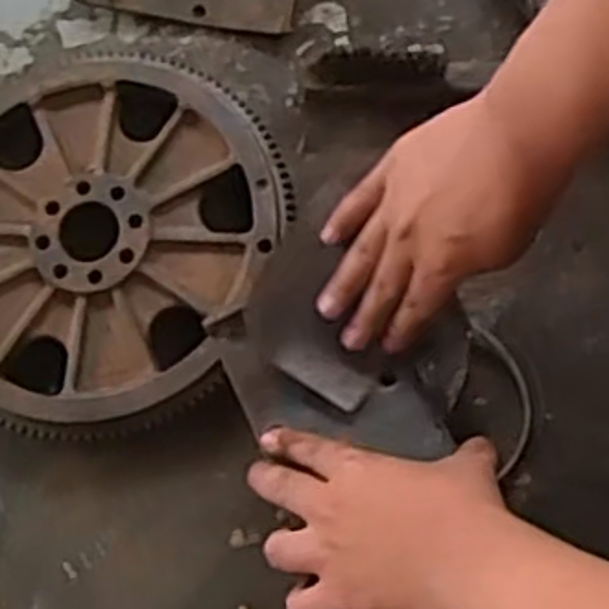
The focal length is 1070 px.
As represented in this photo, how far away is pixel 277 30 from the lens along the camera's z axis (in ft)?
2.955

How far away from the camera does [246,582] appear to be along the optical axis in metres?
0.796

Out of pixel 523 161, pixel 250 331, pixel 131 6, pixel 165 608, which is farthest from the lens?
pixel 131 6

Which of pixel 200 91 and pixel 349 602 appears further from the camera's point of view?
pixel 200 91

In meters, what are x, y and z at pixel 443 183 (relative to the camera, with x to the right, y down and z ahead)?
(0.076, -0.066, 0.575)

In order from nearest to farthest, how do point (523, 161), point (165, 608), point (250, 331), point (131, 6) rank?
1. point (523, 161)
2. point (250, 331)
3. point (165, 608)
4. point (131, 6)

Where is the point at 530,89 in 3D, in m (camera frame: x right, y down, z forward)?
(0.113, -0.108, 0.528)

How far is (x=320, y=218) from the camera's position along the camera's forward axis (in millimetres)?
655

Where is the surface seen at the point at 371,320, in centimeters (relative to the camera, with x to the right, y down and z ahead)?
(4.0, 0.9, 63.2)

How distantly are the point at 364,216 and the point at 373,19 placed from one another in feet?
1.103

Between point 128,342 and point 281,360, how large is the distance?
195 millimetres

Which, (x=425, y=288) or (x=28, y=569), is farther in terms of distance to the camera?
(x=28, y=569)

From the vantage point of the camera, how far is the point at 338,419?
0.650 m

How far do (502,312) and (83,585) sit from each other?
37.6 centimetres

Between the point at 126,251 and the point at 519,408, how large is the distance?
0.323 metres

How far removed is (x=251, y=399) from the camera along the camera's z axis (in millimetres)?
659

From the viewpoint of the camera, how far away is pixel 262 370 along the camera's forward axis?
66.0 centimetres

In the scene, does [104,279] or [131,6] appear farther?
[131,6]

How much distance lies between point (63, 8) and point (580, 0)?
0.574 m

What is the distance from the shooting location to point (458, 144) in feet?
1.875

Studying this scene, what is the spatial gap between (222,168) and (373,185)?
0.246 meters

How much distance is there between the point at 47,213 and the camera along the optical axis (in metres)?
0.840

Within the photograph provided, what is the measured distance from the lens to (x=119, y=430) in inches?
31.26
